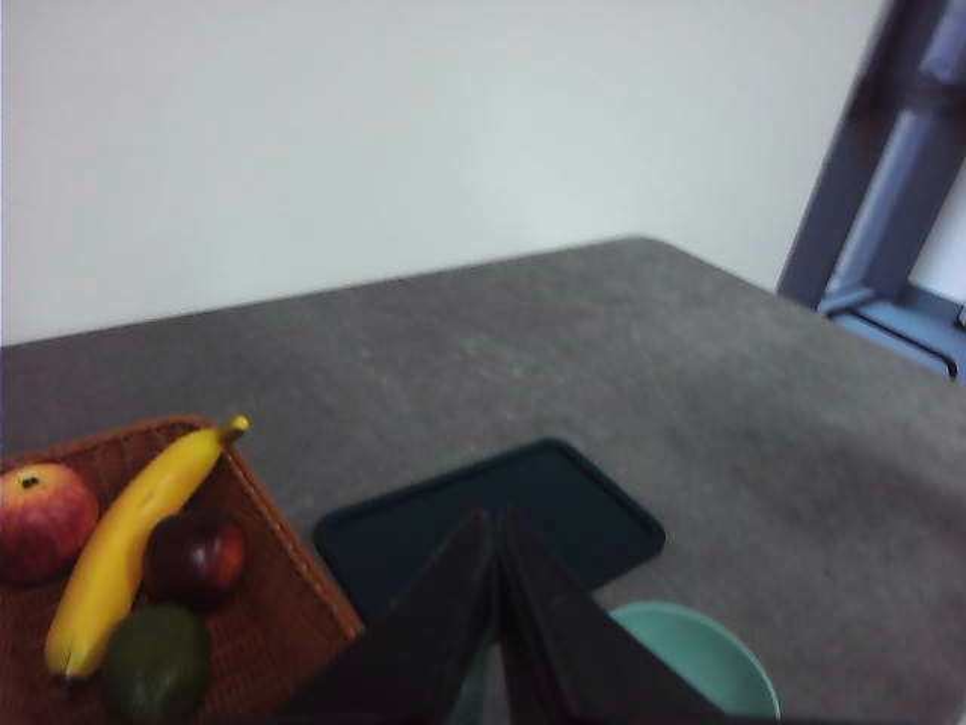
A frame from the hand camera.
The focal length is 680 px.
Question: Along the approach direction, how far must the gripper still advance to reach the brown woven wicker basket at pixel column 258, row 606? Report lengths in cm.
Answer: Roughly 27.1 centimetres ahead of the tips.

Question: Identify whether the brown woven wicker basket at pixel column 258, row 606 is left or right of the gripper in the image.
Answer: I'm going with left.

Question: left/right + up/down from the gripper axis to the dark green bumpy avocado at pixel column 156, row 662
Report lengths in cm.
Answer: Aligning the claw with the dark green bumpy avocado at pixel column 156, row 662 in the gripper's frame takes 18.6 centimetres to the left and 21.5 centimetres down.

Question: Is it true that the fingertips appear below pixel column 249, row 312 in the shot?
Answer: Yes.

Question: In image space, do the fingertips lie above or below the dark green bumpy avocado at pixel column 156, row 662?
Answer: In the image, the fingertips are above the dark green bumpy avocado at pixel column 156, row 662.

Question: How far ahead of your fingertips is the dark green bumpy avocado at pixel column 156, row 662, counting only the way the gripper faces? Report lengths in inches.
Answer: The dark green bumpy avocado at pixel column 156, row 662 is 7.5 inches ahead.

